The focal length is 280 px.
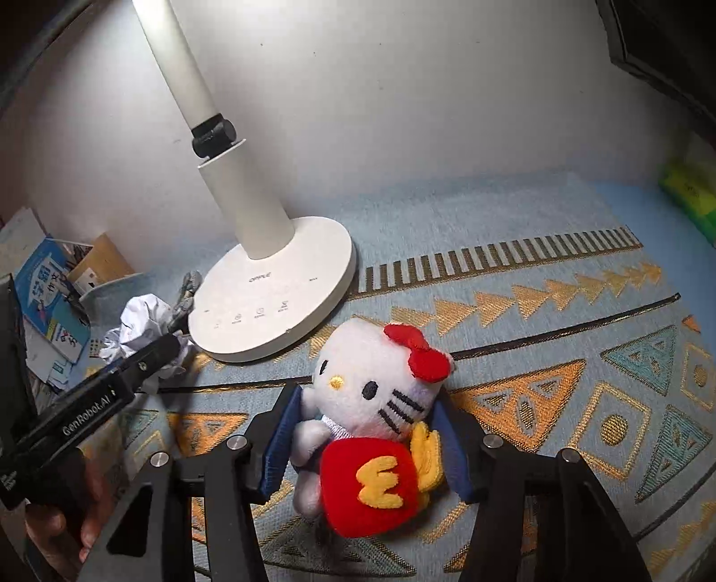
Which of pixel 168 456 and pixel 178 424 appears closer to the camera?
pixel 168 456

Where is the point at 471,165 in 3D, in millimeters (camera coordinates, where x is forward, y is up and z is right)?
(226, 150, 109)

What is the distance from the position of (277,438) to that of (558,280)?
18.4cm

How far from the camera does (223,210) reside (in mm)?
193

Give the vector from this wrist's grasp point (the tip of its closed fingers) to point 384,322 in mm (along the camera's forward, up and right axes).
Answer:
(39, 34, 13)

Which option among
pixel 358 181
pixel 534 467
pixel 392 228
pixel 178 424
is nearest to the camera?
pixel 534 467

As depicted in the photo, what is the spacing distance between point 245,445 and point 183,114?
0.223 m

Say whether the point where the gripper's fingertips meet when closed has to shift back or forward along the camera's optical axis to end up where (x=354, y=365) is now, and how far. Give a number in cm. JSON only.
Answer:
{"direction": "back", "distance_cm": 3.1}

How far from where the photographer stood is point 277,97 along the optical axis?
0.589 ft

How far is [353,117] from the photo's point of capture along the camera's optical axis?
198mm

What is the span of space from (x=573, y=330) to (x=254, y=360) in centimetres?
20.4

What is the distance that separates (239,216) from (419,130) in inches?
6.88

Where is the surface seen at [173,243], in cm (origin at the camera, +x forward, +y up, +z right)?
(29.4, 9.7, -24.7)

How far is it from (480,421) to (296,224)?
22.3 cm

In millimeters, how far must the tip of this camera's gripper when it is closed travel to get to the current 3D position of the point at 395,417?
38

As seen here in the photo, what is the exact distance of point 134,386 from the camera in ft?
0.415

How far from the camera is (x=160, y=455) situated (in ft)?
0.203

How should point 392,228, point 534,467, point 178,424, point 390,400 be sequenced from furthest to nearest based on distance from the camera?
1. point 392,228
2. point 178,424
3. point 390,400
4. point 534,467

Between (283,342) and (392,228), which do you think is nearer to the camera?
(283,342)

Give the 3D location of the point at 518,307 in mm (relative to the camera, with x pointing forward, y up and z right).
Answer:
(147, 6, 94)

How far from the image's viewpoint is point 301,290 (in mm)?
183

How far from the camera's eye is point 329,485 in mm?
78

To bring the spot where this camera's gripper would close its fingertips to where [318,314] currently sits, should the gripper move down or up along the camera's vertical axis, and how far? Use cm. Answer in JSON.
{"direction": "up", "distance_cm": 3.9}

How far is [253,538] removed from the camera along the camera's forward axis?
0.150 feet

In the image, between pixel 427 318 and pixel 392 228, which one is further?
pixel 392 228

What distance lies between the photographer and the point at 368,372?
96mm

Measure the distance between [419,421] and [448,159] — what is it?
0.238 metres
